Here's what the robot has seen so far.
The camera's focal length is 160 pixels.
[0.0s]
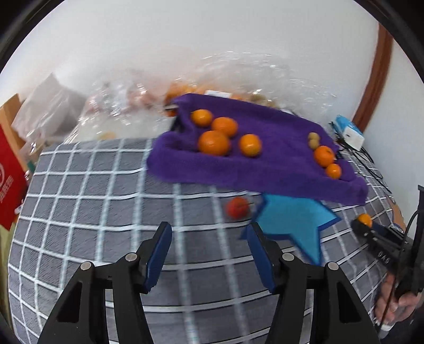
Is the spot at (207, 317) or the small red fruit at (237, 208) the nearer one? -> the spot at (207, 317)
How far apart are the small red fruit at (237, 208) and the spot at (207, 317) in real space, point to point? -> approx. 4.2 inches
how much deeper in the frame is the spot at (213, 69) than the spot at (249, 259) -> approx. 7.1 inches
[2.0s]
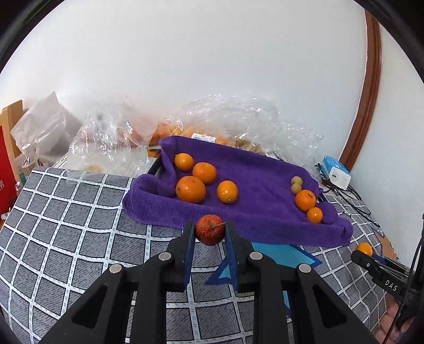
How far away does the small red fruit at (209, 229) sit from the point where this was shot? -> approx. 4.3 inches
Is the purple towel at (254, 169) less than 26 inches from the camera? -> yes
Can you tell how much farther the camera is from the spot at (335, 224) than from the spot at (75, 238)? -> approx. 3.0 inches
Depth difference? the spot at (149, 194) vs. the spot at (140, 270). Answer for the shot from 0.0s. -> approx. 4.2 inches
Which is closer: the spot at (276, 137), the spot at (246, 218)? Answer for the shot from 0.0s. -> the spot at (246, 218)
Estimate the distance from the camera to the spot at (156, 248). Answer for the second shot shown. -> approx. 6.4 inches
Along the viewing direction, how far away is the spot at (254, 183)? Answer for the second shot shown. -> approx. 12.0 inches
